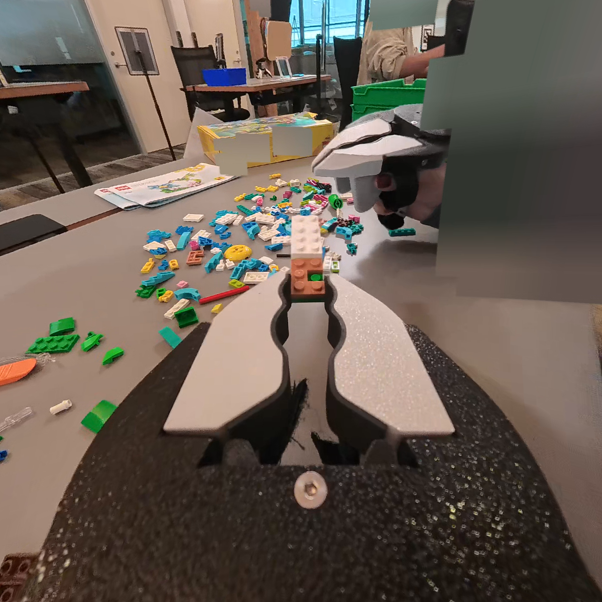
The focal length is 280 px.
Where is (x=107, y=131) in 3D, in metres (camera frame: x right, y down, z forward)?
(-2.275, -2.000, 3.332)

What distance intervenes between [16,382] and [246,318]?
0.727 feet

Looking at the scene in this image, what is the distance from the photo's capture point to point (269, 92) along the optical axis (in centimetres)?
228.0

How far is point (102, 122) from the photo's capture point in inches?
128.44

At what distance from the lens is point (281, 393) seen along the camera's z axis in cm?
7.2

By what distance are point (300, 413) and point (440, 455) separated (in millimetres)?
128

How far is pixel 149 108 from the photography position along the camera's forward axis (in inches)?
138.90

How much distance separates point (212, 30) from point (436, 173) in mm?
5261

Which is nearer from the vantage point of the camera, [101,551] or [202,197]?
[101,551]

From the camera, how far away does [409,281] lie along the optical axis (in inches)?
10.68

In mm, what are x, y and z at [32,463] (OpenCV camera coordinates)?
(-152, 92, 164)

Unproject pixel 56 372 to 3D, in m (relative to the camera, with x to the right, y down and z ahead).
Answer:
(-0.180, 0.052, 0.212)

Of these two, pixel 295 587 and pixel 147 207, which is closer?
pixel 295 587

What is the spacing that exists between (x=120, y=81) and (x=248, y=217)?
4201 mm

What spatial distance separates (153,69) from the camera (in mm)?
2577

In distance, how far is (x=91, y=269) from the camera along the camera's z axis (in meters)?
0.318

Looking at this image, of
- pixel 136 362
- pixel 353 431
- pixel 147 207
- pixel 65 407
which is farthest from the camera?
pixel 147 207

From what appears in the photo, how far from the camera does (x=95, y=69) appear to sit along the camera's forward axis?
3038mm

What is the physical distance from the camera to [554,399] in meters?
0.173

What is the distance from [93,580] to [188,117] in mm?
4929

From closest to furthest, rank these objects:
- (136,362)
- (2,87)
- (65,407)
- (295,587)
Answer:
(295,587) < (65,407) < (136,362) < (2,87)

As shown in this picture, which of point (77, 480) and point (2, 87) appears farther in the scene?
point (2, 87)

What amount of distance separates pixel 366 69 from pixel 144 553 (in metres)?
2.245
